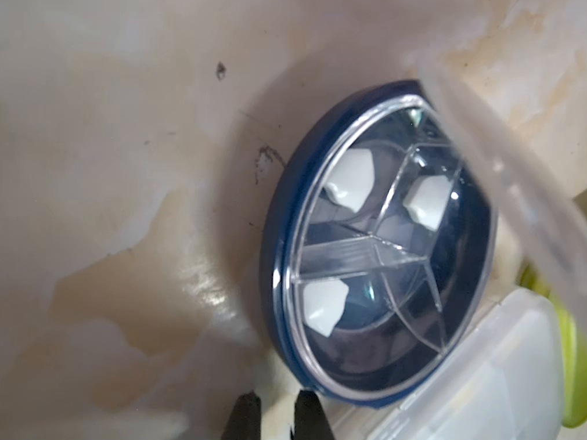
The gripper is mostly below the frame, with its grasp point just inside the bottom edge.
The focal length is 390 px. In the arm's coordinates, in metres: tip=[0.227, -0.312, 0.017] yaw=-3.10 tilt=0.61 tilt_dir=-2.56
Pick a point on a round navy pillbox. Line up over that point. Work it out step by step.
Round navy pillbox: pixel (374, 248)
Going straight down, the gripper lands at: (259, 410)
Offset right in the picture: about 0.031 m
Offset up in the picture: about 0.037 m
Picture right, in the arm's axes = (cos(yaw), sin(yaw)) = (cos(-3.10), sin(-3.10)) = (-0.999, -0.042)
Picture up, in the arm's axes = (-sin(yaw), cos(yaw)) = (0.042, -0.999)
Move = offset right * picture right + offset up * picture up = 0.031 * (-0.999, -0.042) + 0.037 * (0.042, -0.999) = (-0.029, -0.038) m
Goal = tip + move = (0.227, -0.312) + (-0.029, -0.038) = (0.198, -0.350) m
Length of the move = sqrt((-0.029)^2 + (-0.038)^2) = 0.048 m
Lined up before moving (within 0.02 m)? 0.048 >= 0.02, so no
